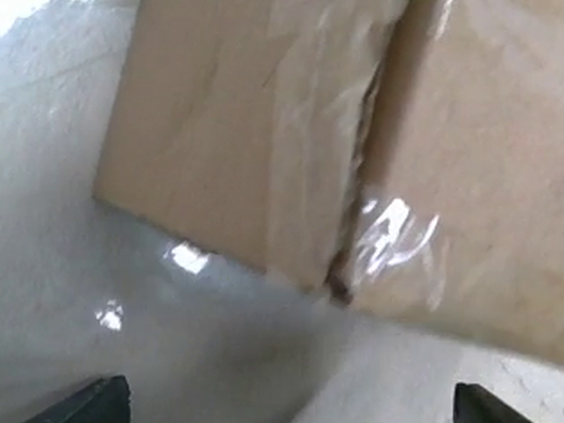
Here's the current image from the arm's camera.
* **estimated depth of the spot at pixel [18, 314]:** 14 centimetres
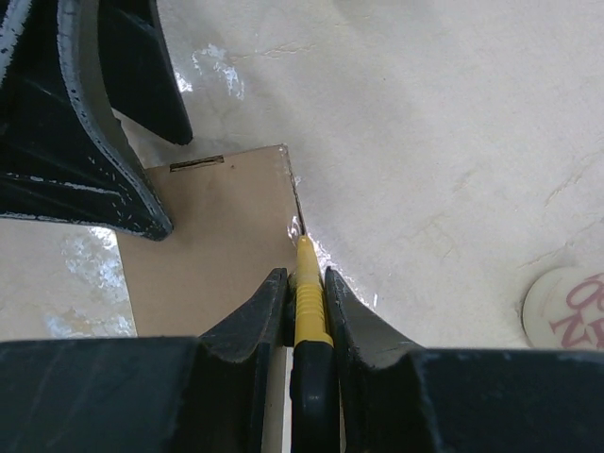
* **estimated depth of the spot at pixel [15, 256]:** 25 centimetres
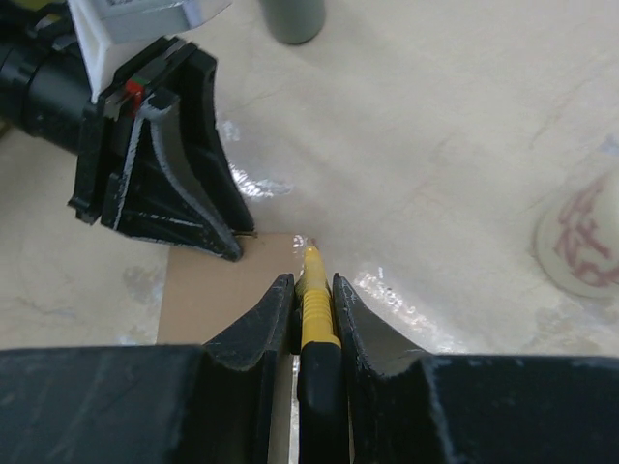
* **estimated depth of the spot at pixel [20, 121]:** 19 centimetres
